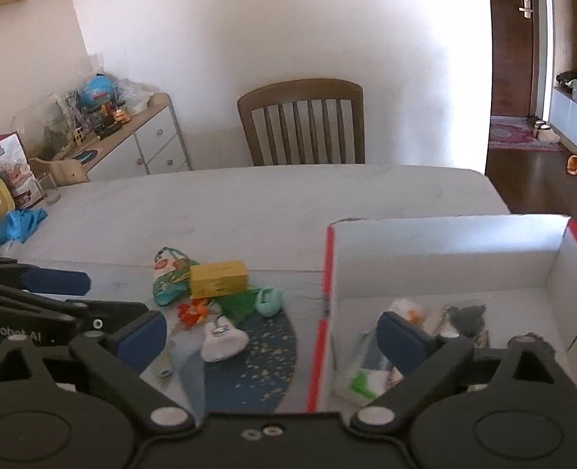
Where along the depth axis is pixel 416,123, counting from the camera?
approximately 1.218 meters
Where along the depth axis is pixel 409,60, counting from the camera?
approximately 1.077 meters
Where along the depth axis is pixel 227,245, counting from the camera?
approximately 0.521 meters
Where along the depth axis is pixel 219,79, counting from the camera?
approximately 1.227 meters
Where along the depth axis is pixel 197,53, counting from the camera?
approximately 1.168 meters
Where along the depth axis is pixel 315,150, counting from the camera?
approximately 1.291 meters
